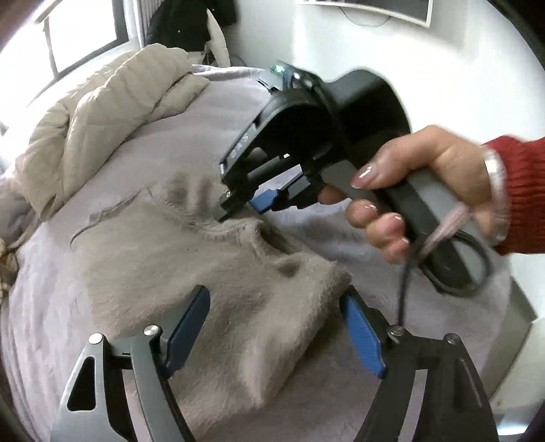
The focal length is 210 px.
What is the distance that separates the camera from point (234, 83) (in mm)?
424

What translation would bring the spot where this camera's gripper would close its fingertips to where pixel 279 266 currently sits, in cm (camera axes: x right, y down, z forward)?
(0.5, -0.6, 3.9)

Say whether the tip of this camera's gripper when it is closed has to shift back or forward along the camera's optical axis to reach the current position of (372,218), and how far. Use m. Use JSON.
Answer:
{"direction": "back", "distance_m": 0.030}

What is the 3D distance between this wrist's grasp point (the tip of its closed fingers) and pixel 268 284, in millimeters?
36

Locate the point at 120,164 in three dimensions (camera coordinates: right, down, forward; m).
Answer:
(-0.289, -0.126, 0.304)

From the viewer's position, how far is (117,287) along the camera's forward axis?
150 millimetres

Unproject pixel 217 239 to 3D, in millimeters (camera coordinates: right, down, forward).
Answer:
(-51, 8, 187)

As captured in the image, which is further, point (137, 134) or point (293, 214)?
point (137, 134)

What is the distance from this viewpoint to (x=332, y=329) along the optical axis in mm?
157

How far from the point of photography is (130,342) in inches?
2.41

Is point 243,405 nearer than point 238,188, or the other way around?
point 243,405

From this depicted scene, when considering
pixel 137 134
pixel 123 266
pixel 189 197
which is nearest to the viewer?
pixel 123 266

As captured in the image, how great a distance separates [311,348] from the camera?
0.492ft

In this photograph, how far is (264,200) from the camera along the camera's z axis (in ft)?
0.657

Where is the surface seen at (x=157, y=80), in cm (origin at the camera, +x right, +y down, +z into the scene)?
(-27.0, -35.3, 33.9)

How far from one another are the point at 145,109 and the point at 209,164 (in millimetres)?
261

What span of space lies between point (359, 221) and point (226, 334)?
12.3 cm

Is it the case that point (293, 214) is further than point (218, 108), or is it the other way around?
point (218, 108)

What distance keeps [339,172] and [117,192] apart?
0.327 metres

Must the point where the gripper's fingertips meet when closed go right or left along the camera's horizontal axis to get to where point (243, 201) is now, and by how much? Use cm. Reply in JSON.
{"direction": "left", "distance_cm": 2.6}

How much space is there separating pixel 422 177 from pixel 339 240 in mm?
126

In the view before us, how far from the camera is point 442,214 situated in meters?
0.076

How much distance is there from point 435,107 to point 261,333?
92.4 centimetres

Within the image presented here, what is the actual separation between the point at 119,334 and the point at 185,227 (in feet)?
0.401

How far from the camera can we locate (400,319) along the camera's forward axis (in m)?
0.151

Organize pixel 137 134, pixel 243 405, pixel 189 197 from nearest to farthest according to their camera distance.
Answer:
1. pixel 243 405
2. pixel 189 197
3. pixel 137 134

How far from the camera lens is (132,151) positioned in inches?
12.59
